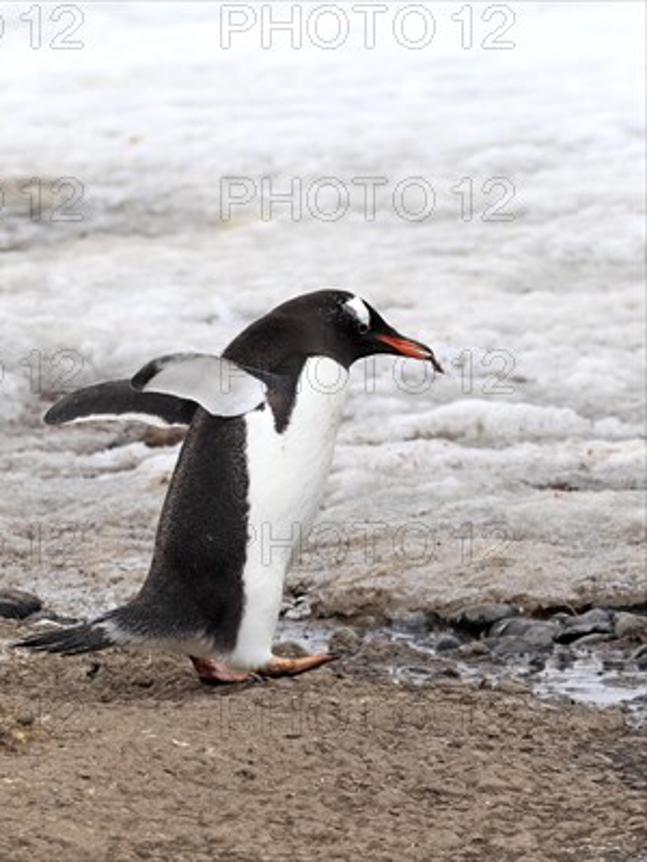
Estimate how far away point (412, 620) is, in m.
13.047
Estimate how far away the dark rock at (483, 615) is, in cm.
1294.5
